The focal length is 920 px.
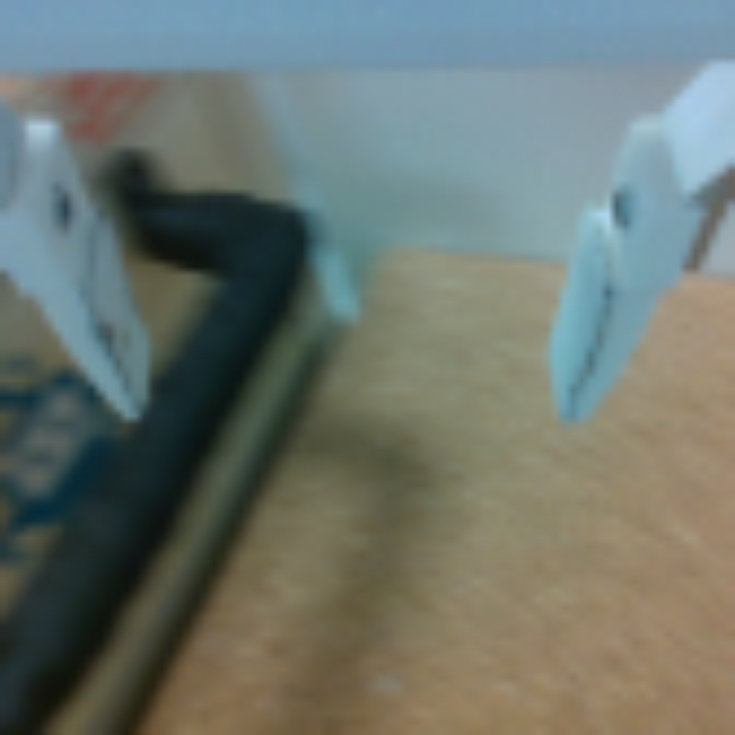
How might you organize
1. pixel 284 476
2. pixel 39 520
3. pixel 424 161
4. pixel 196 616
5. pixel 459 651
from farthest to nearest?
1. pixel 424 161
2. pixel 284 476
3. pixel 196 616
4. pixel 459 651
5. pixel 39 520

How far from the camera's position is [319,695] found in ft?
1.244

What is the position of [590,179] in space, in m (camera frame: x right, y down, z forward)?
(0.109, -0.097, 0.472)

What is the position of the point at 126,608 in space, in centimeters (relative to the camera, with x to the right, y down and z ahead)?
(-7.0, 6.7, 26.0)

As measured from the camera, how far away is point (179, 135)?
1.272 ft

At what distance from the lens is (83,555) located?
10.10 inches

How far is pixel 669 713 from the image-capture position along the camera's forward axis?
0.351 meters

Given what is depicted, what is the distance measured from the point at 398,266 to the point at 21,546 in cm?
27.7

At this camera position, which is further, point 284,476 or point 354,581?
point 284,476

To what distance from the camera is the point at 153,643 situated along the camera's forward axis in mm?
398

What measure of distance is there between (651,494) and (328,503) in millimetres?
148

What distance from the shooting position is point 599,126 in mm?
449

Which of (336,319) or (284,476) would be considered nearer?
(284,476)

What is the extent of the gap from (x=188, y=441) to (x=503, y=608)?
17.2cm

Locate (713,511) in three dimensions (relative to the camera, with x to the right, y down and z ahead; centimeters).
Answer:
(14.5, 6.2, 40.0)

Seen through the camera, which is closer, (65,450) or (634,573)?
(65,450)

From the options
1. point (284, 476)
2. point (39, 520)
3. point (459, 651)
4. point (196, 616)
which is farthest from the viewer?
point (284, 476)

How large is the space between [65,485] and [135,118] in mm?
145

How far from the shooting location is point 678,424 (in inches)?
17.02

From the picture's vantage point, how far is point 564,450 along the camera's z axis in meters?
0.434

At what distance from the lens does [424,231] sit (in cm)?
53.1

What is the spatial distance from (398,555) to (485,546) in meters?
0.039

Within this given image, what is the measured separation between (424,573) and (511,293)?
175 millimetres
